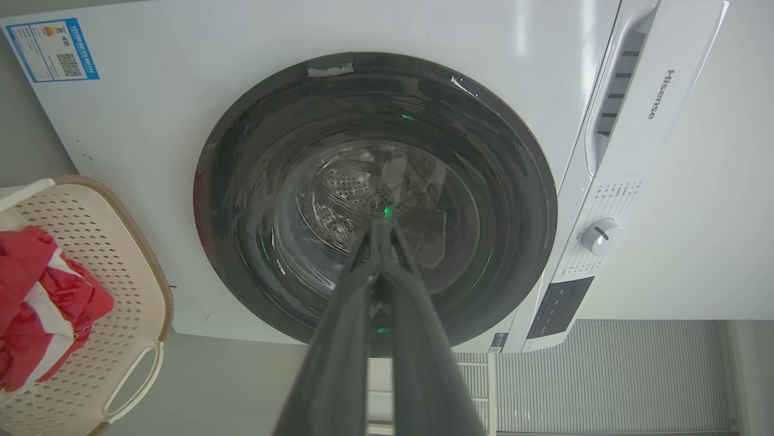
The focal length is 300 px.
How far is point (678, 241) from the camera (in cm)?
65.3
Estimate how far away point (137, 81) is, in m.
0.357
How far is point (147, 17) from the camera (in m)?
0.319
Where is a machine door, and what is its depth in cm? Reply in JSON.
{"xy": [242, 182], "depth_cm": 39.5}
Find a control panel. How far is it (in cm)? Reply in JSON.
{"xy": [595, 205], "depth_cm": 43.3}
